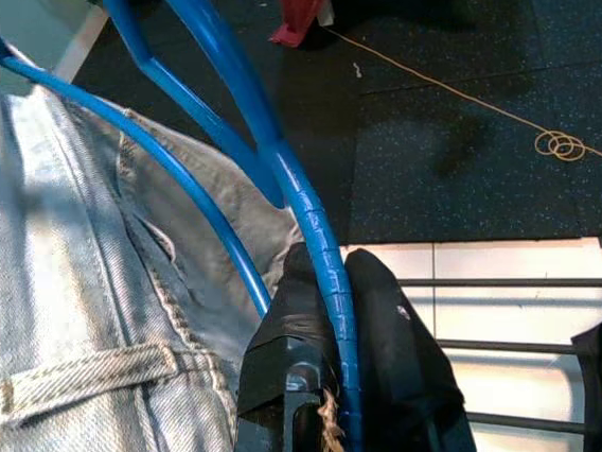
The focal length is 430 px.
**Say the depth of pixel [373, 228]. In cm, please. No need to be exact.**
Close to 97 centimeters.

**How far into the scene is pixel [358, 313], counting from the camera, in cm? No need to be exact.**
Close to 7 centimeters.

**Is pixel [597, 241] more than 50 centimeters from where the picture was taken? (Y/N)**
Y

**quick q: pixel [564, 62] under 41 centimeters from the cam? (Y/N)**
N

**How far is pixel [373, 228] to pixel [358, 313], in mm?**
approx 908 millimeters

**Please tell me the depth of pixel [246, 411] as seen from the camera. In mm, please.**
About 62 millimeters.

